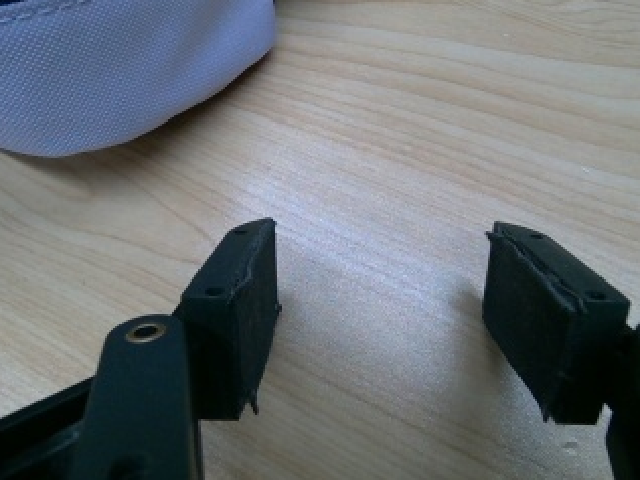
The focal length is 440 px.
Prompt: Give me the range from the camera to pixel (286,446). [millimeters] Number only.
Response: 93

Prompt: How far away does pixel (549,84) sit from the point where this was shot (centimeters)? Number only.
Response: 14.3

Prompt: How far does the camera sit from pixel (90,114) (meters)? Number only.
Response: 0.108

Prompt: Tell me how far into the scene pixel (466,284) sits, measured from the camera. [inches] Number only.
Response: 4.3

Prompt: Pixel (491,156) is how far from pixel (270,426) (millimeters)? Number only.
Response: 96

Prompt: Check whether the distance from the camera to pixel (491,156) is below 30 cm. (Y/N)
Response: Y

